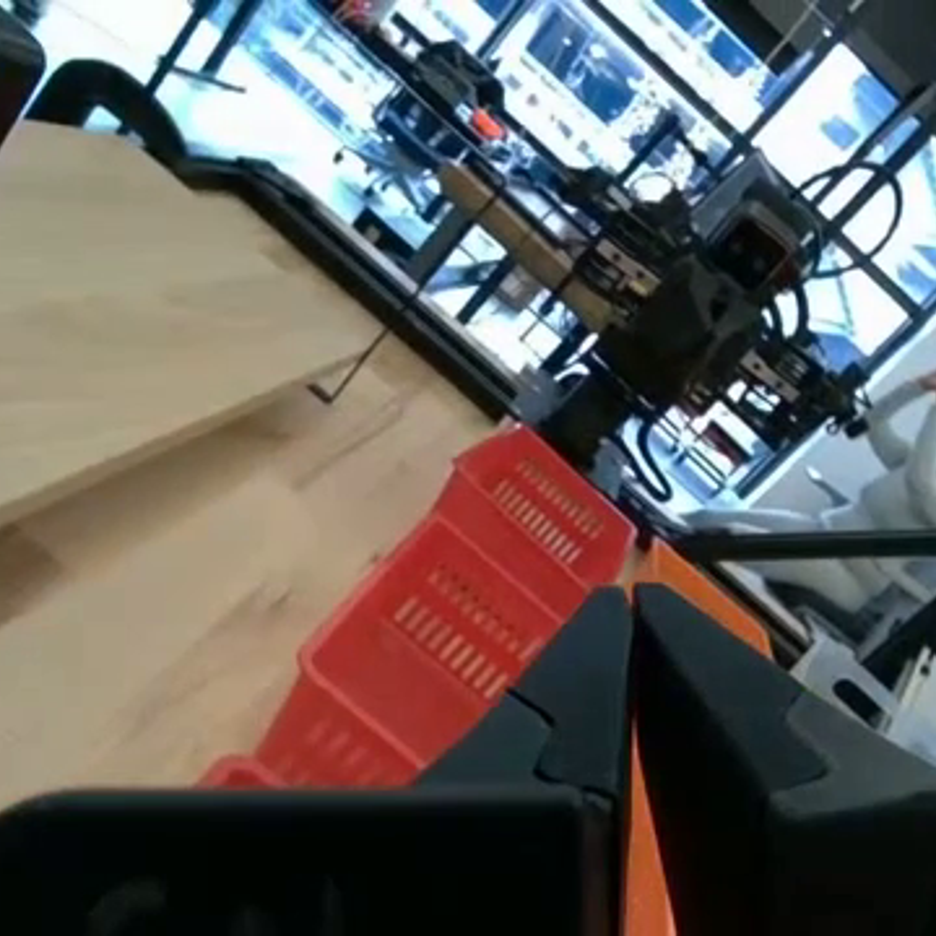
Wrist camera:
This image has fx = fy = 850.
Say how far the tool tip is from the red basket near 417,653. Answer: 31.4 cm
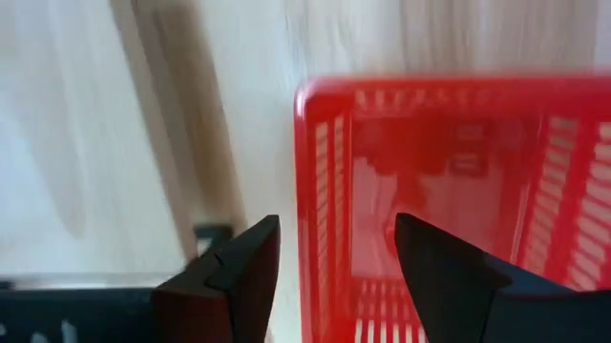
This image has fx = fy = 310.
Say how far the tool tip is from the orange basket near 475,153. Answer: 8.9 cm
